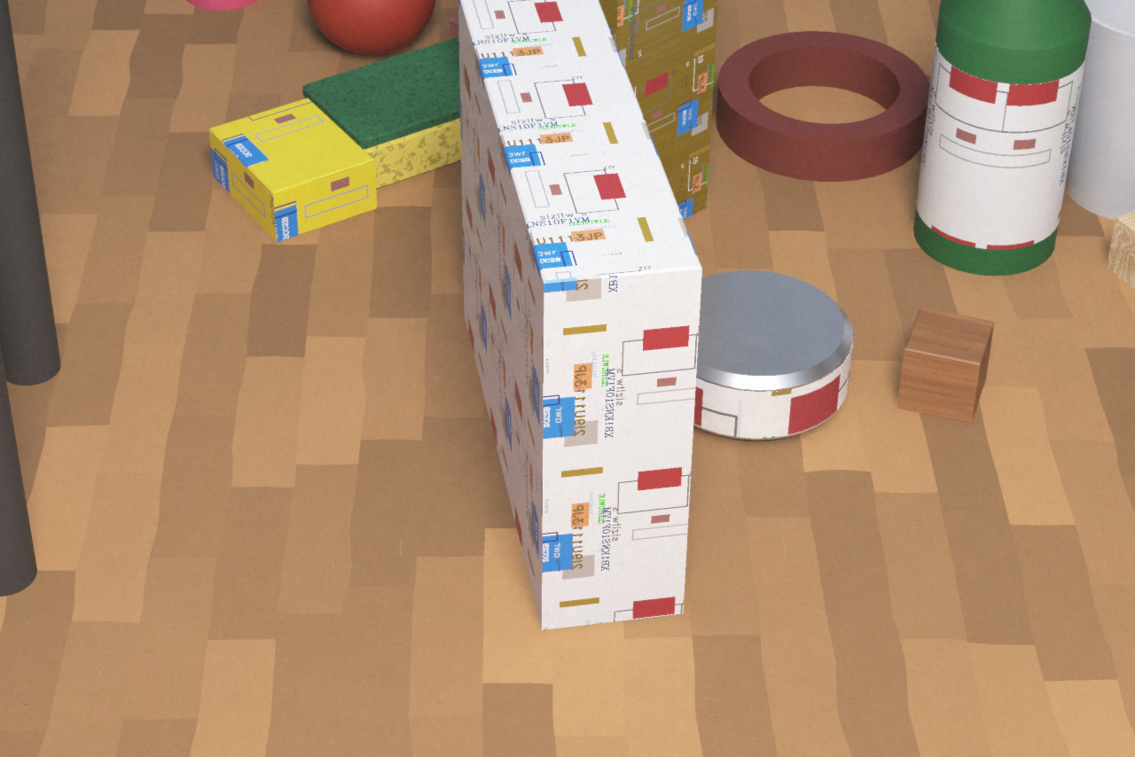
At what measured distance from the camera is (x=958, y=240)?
1131 millimetres

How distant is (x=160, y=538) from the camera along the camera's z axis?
3.231 feet

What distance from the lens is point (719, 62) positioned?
128.9 centimetres

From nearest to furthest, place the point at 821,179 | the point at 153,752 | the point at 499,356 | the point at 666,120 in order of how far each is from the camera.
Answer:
the point at 153,752 < the point at 499,356 < the point at 666,120 < the point at 821,179

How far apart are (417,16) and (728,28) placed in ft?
0.57

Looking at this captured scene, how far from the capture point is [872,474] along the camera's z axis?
1022mm

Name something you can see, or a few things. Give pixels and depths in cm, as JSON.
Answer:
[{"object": "cube", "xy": [945, 364], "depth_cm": 103.5}]

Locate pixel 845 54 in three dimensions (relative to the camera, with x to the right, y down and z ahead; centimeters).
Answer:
(14.3, -16.7, 125.6)

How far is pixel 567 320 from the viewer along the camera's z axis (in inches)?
33.64

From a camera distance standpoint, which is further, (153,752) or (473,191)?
(473,191)

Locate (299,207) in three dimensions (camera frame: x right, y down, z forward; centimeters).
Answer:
(-12.6, -8.0, 114.7)

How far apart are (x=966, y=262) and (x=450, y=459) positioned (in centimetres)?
27.4

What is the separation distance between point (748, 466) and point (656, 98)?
190mm

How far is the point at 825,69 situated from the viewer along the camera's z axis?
1265 mm

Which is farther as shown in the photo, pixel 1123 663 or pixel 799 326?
pixel 799 326

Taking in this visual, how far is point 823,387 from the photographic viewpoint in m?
1.03

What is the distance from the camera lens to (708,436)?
1041 mm

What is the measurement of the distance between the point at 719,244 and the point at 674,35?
110 mm
